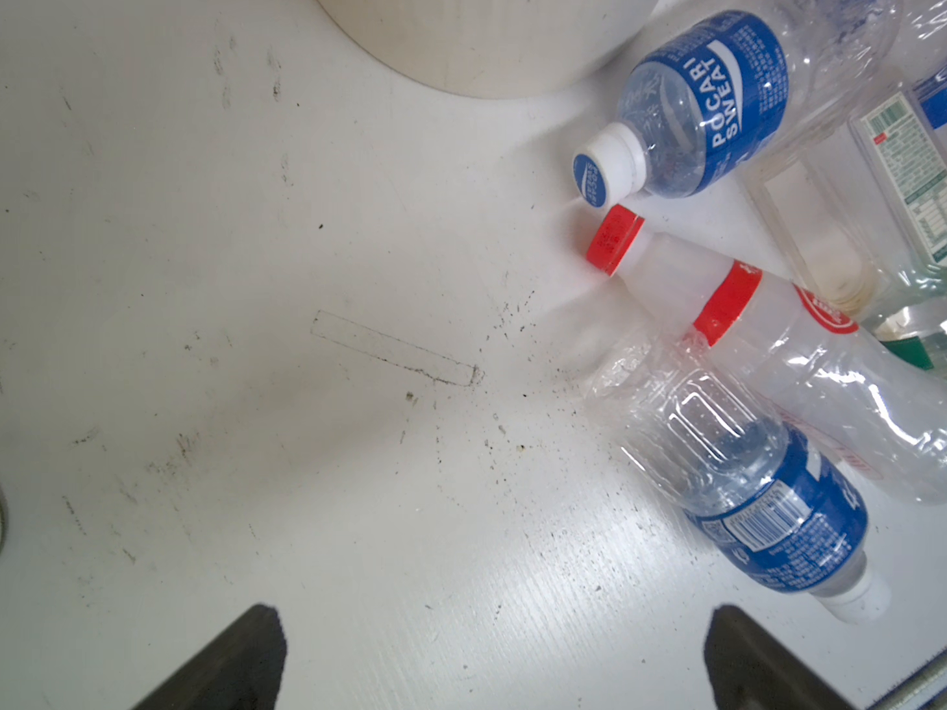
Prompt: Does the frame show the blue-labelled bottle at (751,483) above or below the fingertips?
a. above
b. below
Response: a

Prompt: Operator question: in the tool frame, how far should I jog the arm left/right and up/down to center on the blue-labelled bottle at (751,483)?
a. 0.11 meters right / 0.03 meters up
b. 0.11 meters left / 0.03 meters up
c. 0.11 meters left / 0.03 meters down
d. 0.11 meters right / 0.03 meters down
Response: d

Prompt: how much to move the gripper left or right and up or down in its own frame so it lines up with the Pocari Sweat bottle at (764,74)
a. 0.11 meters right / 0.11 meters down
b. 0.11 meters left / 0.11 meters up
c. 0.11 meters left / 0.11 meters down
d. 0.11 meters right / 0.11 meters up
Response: d

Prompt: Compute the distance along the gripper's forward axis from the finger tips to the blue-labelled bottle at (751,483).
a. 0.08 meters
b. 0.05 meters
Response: a

